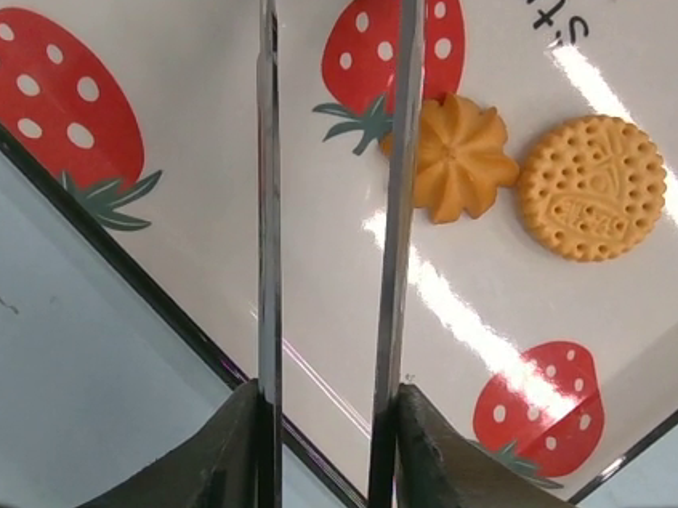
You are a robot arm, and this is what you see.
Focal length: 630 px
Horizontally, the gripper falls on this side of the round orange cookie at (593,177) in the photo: left
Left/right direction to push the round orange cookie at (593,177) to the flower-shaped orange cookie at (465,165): left.
